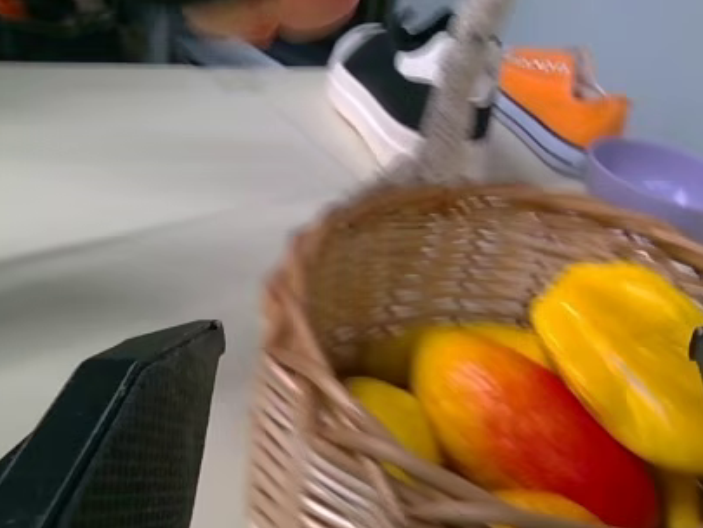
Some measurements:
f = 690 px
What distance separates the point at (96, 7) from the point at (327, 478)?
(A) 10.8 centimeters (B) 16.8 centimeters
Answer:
B
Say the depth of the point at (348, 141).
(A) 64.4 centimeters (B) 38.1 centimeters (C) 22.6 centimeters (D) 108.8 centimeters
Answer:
A
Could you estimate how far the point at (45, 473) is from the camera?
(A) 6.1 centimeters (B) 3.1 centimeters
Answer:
A
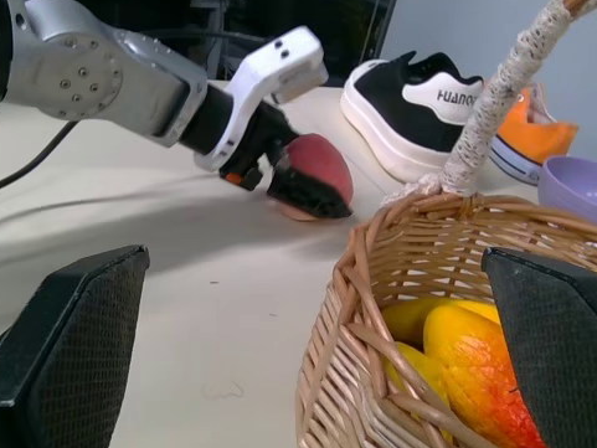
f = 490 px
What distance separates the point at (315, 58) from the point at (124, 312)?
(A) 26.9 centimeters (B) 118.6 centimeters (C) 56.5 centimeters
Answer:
A
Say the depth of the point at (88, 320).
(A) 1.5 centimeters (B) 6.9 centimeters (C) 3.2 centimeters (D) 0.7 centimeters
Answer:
B
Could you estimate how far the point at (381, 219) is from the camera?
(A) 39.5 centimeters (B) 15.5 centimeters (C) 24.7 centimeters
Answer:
C
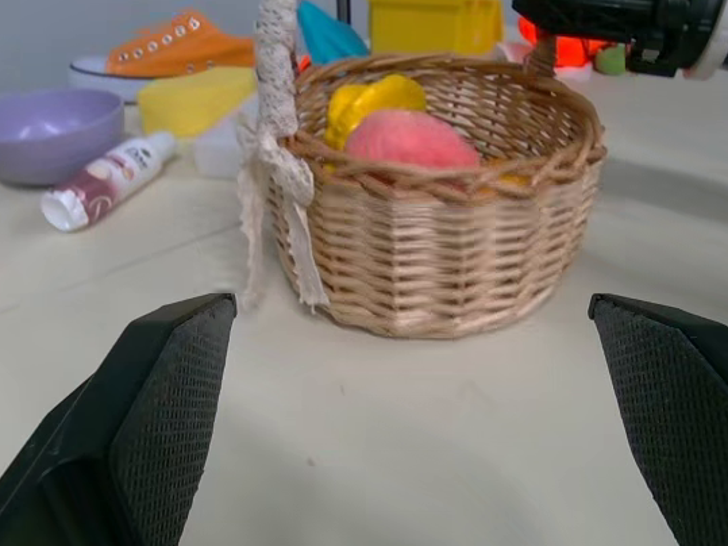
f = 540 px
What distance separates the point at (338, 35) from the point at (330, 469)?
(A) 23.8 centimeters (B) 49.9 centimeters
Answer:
B
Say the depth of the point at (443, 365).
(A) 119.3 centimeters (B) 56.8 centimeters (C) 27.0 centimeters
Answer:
C
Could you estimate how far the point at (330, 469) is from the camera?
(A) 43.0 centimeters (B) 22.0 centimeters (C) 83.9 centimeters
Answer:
B
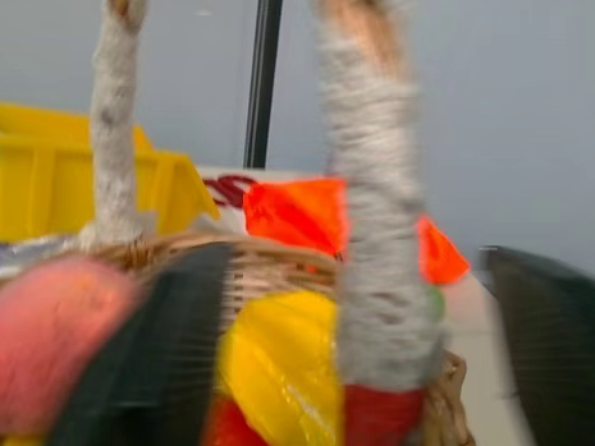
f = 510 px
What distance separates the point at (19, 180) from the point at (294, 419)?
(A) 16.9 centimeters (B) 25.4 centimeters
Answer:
B
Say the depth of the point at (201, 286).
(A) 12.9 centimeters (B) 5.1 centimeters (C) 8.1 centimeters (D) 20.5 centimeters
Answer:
C
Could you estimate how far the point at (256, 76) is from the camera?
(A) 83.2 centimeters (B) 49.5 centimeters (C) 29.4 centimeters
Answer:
A
